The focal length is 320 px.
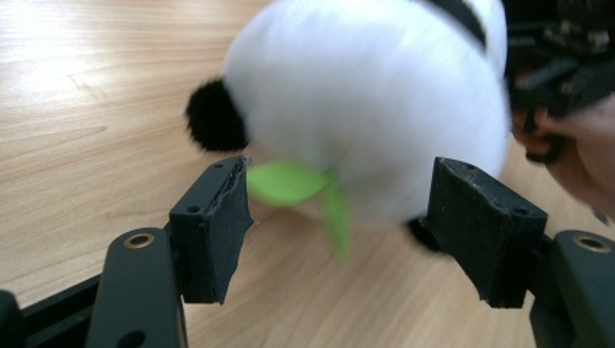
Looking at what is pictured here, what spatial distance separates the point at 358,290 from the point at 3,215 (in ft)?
0.60

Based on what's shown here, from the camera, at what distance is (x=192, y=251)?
6.9 cm

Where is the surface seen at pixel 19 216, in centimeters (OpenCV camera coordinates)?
(-13.1, 1.9, 14.2)

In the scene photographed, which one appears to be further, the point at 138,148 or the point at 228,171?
the point at 138,148

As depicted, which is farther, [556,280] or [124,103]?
[124,103]

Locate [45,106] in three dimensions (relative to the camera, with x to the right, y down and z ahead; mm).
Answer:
(-152, -39, 181)

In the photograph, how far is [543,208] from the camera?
14.55 inches

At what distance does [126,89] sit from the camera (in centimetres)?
21.5

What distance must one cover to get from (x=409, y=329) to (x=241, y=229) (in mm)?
152

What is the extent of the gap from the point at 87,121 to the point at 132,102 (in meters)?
0.03

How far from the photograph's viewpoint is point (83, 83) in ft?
0.67

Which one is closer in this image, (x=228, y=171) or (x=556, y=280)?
(x=556, y=280)

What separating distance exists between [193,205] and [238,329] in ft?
0.35

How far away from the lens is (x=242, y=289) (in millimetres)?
164

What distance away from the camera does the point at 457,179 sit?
0.272ft

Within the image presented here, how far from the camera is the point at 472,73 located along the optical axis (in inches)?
5.46

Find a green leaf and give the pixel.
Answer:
(290, 186)

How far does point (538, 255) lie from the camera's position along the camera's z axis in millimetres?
65
